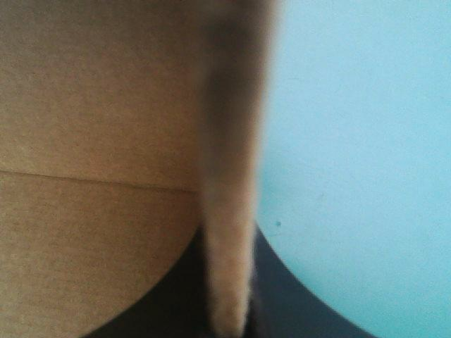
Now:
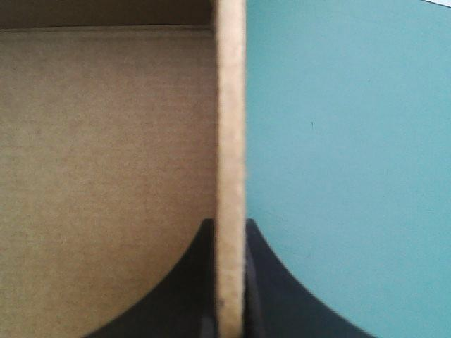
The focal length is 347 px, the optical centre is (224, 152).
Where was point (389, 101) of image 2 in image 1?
out of view
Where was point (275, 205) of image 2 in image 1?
[270, 133]
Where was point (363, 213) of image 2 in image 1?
[398, 133]
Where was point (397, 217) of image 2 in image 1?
[444, 136]
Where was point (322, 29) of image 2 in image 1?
out of view
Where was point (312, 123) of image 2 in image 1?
out of view
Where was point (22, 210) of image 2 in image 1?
out of view
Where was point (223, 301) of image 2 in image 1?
moved
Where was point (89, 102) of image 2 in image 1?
out of view
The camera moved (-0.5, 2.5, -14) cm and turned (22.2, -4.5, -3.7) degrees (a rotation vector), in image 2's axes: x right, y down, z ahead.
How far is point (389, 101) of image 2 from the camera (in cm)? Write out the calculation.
In image 1: out of view, so can't triangulate
Depth by eye: about 40.8 cm
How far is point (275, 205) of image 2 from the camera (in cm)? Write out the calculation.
In image 1: (270, 133)
Lens distortion: small
Corrected for the turn = (270, 133) rotated by (-22.2, 4.5, 3.7) degrees = (299, 277)
Parallax in y = 277 - 205 = 72 px
Pixels from centre = 277 - 152 = 125 px
Depth = (focal length * move down - pixels from centre * move ahead) / parallax = (347 * 2.5 - 125 * (-14)) / 72 = (867.5 - (-1750)) / 72 = 2617.5 / 72 = 36.4 cm
